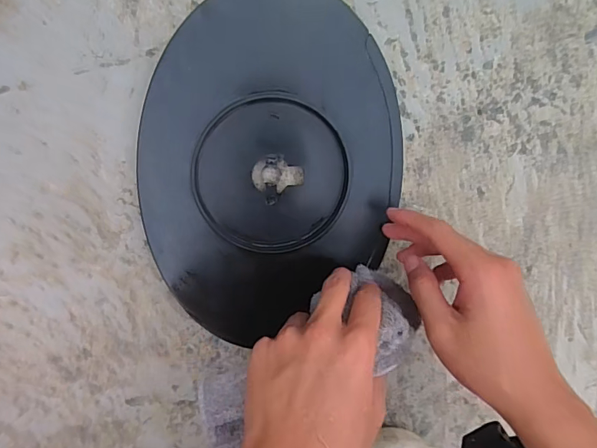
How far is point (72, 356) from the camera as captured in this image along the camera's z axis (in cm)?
39.2

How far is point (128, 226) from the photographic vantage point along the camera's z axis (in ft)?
1.220

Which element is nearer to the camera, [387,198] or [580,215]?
[387,198]

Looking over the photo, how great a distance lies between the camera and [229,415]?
12.11 inches

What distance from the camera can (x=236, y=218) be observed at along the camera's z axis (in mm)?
369

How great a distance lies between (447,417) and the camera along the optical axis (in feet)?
1.488

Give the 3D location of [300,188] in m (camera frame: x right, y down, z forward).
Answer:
(0.001, -0.031, 0.381)

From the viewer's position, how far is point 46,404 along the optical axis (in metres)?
0.399

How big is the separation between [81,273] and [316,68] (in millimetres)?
269

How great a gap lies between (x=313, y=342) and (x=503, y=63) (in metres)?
0.291

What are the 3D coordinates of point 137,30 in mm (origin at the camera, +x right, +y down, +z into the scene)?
(-132, -158, 338)

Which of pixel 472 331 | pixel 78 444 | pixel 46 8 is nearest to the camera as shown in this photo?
pixel 472 331

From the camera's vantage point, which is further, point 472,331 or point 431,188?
point 431,188

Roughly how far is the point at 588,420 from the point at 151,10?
0.419m

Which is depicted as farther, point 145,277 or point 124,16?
point 145,277

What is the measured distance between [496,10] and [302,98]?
184 millimetres

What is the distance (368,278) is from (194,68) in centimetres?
22.2

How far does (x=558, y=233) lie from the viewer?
1.396ft

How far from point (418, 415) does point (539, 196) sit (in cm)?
23.9

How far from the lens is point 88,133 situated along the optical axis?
352 millimetres

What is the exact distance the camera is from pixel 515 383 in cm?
28.2

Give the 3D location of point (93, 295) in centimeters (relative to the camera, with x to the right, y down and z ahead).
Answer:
(-18.4, 6.4, 38.2)

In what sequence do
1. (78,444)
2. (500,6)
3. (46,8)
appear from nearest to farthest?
1. (46,8)
2. (500,6)
3. (78,444)
